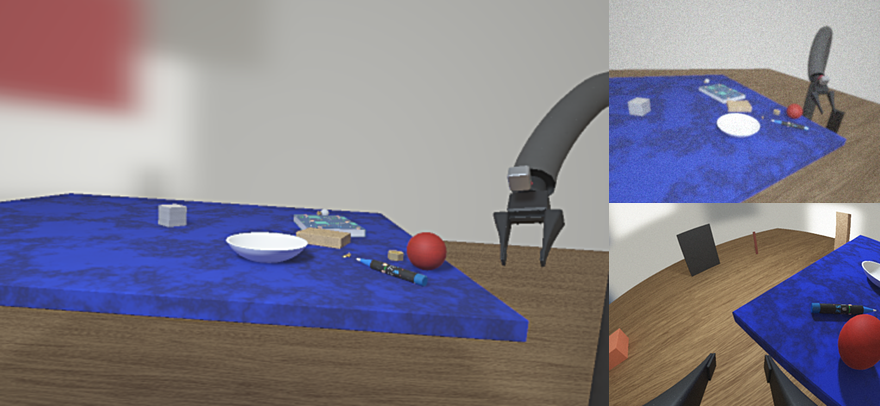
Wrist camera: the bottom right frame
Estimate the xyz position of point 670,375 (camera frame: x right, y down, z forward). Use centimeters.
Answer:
(-66.7, 63.8, 93.9)

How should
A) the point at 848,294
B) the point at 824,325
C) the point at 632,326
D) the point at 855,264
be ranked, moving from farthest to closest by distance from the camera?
the point at 632,326 → the point at 855,264 → the point at 848,294 → the point at 824,325

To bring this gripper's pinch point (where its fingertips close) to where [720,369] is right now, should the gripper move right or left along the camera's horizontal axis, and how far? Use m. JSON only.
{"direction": "left", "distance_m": 0.187}

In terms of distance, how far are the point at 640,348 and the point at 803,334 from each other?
179.2cm

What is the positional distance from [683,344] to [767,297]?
1.225 m

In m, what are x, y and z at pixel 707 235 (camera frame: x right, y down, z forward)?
(-0.695, -1.305, 2.204)

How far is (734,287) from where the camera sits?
1839 mm

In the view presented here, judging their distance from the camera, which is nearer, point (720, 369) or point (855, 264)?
point (855, 264)

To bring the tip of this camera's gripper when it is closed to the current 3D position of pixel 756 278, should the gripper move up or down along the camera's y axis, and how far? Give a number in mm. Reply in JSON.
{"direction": "up", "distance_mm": 431}

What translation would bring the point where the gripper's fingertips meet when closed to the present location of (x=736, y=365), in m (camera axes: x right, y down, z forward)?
(-0.060, 0.424, 0.850)

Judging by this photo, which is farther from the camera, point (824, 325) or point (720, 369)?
point (720, 369)

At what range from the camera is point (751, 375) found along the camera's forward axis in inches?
34.90

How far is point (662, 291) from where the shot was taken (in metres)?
2.256

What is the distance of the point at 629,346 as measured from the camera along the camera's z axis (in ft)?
4.111

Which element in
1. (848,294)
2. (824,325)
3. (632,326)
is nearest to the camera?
(824,325)

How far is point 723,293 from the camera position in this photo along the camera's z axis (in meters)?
1.771

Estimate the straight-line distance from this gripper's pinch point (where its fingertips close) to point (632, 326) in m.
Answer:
2.325

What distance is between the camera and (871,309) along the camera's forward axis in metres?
0.161

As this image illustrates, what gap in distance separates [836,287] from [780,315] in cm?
15.6

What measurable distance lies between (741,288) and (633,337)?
170.6 centimetres

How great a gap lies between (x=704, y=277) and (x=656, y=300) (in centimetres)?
99.0

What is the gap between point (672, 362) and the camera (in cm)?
104.7

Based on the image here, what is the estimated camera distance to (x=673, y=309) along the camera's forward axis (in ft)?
5.571

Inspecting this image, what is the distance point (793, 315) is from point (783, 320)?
0.019 meters

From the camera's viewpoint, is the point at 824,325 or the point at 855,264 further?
the point at 855,264

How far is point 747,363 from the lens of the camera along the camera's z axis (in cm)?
96.7

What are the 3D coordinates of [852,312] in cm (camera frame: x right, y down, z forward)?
(18.4, 1.4, 17.2)
